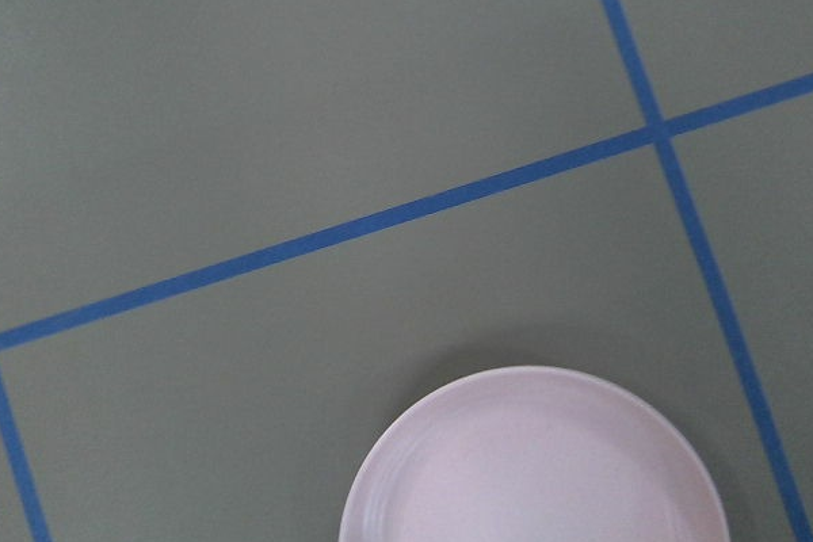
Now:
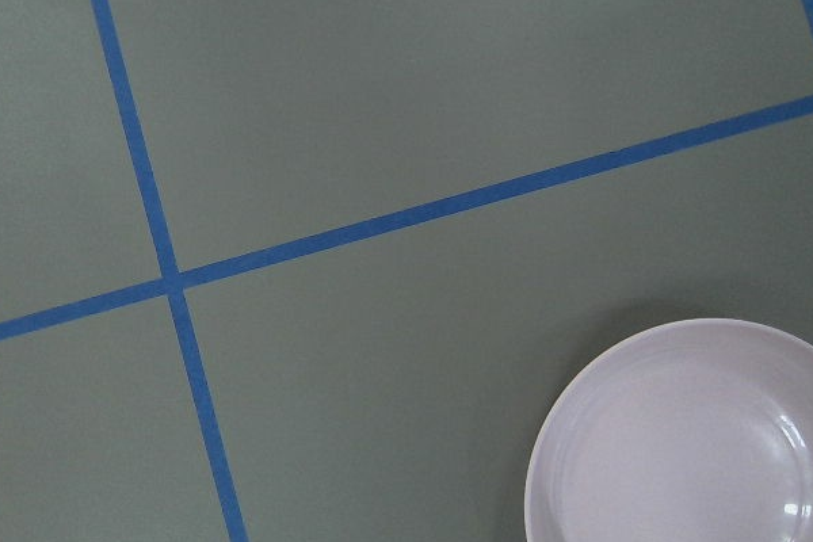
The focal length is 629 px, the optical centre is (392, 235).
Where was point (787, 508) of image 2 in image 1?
out of view
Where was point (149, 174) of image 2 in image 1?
out of view
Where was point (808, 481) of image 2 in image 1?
out of view
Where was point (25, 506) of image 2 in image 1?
out of view
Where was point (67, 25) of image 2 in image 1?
out of view
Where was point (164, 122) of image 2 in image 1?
out of view
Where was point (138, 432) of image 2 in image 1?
out of view
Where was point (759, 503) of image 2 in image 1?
out of view
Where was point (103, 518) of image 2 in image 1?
out of view
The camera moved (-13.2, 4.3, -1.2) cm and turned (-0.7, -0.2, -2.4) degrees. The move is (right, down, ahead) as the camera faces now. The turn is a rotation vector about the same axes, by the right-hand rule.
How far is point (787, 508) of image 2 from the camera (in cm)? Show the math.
In image 1: out of view, so can't triangulate
Depth ≈ 34.7 cm
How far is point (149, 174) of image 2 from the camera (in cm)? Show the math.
In image 1: out of view, so can't triangulate
Depth ≈ 37.4 cm
